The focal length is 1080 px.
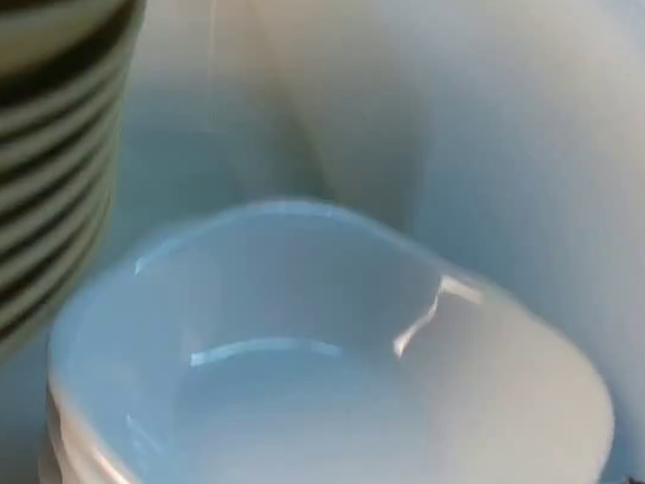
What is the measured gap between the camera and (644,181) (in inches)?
11.56

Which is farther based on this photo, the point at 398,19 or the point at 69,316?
the point at 398,19

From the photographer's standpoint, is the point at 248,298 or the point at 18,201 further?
the point at 248,298

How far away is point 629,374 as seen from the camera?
295 millimetres

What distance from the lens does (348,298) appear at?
314 mm

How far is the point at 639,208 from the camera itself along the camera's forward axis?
0.295 meters

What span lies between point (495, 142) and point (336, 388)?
10.6 centimetres

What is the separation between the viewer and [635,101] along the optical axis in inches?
11.80

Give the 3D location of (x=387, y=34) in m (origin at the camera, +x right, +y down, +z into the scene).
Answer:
(0.024, -0.080, 0.429)

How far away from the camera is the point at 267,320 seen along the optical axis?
0.304 meters

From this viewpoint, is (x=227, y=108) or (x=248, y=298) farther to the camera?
(x=227, y=108)

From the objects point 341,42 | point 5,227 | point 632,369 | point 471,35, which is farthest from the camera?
point 341,42

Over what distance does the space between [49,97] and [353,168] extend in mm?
246

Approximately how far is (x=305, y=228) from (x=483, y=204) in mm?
73

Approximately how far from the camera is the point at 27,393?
1.144ft

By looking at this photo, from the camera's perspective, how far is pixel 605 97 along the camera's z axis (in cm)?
31.0

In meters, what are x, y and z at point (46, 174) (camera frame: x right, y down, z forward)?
(-0.060, -0.015, 0.233)

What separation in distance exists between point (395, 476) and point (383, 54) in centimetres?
20.2

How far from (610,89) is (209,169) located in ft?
0.655

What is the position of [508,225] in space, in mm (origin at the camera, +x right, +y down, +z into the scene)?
(57, -5, 349)

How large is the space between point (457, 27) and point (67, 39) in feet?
0.639

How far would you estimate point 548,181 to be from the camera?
331 millimetres

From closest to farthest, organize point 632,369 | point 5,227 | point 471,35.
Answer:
point 5,227 < point 632,369 < point 471,35
